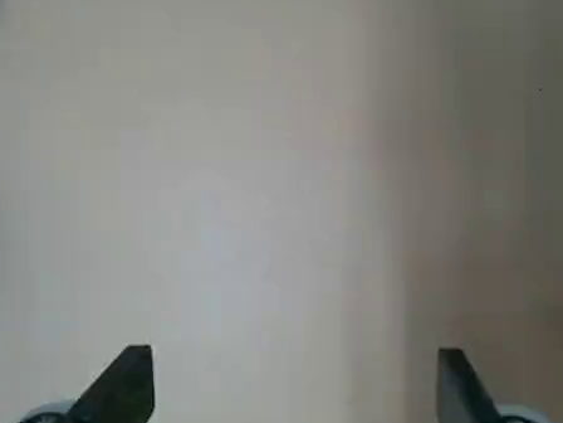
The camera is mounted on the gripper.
The picture puts the spot at pixel <275, 273> at a depth of 0.597 meters.
The spot at pixel <292, 207> is at a depth of 0.581 meters.
Between the spot at pixel <326, 111> and the spot at pixel <275, 273>, the distance is 0.203 meters.
The distance between the lens and the spot at pixel <326, 111> is 0.559 meters.
By my estimate, the spot at pixel <246, 98> is 0.565 meters from the camera.
The distance of the spot at pixel <99, 14> from the spot at pixel <292, 207> is about 0.310 meters.
Seen from the camera, the spot at pixel <358, 8> lies at a depth of 0.536 meters.
